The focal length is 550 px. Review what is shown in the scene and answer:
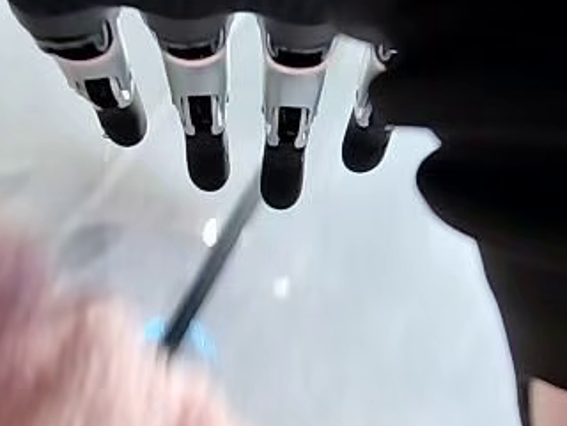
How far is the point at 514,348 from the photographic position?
0.248 feet

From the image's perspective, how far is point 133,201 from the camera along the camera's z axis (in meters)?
0.214

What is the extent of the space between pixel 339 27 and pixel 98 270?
14.4cm

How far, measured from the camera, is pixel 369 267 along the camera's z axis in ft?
0.946

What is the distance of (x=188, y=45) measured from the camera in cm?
12.5

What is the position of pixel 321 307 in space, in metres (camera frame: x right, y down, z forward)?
(0.018, 0.044, 0.255)

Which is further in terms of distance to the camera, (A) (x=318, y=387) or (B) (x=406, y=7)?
(A) (x=318, y=387)

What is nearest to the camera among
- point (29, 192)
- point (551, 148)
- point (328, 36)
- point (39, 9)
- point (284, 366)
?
point (551, 148)

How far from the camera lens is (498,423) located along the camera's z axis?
1.009 ft

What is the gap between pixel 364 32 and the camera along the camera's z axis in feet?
0.233

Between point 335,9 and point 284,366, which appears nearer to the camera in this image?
point 335,9

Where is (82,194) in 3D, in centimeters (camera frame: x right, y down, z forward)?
(-7.3, -0.6, 20.1)

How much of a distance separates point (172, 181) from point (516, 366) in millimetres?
175

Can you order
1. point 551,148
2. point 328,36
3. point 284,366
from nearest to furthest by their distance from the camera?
1. point 551,148
2. point 328,36
3. point 284,366

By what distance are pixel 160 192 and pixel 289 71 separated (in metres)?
0.099

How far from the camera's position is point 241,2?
0.288ft

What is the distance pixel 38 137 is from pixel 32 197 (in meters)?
0.025

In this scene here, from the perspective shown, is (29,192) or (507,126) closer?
(507,126)

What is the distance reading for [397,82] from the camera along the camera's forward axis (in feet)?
0.220

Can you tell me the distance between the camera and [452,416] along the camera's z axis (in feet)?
0.934

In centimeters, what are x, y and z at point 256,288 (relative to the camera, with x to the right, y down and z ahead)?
(-1.2, 3.2, 23.5)

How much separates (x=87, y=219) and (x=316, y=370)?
4.52 inches

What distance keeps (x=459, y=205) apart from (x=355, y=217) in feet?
0.759
